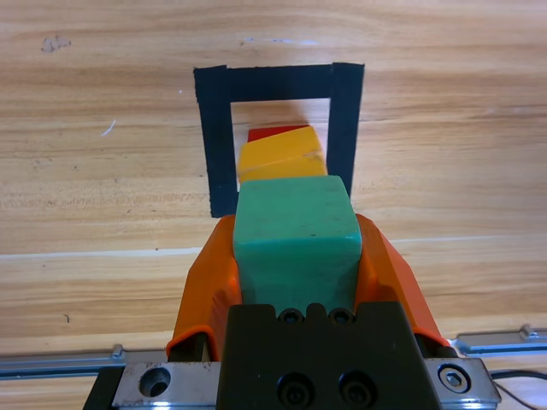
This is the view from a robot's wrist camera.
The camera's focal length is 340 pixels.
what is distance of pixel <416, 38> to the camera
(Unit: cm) 19.6 centimetres.
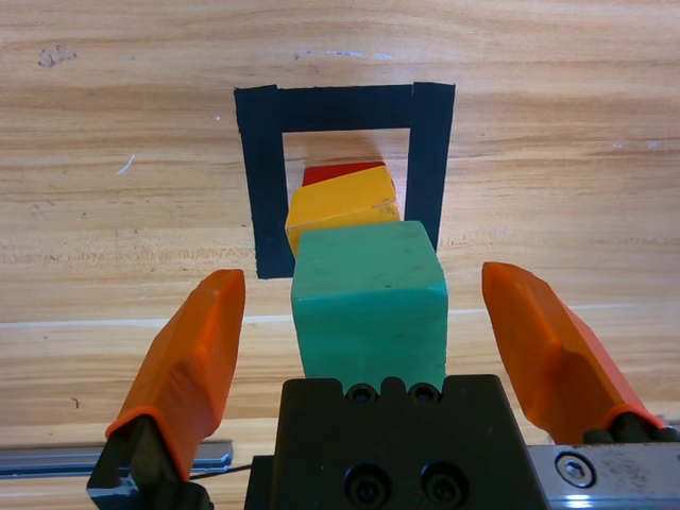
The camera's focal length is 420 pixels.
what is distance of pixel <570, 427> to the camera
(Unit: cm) 9.3 centimetres.
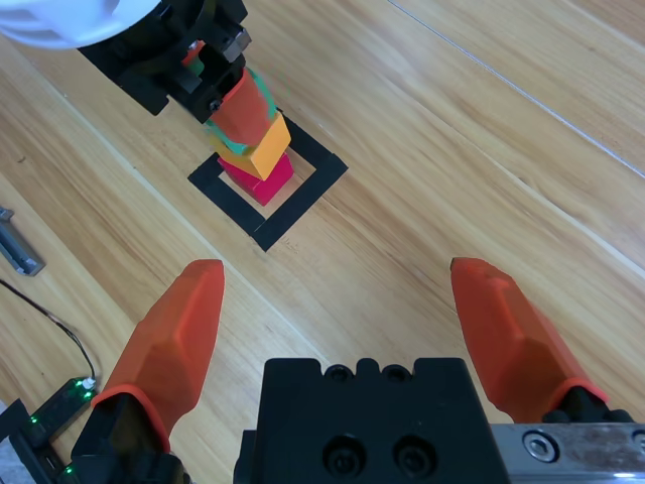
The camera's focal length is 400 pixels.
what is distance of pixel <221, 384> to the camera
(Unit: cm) 31.3 centimetres.
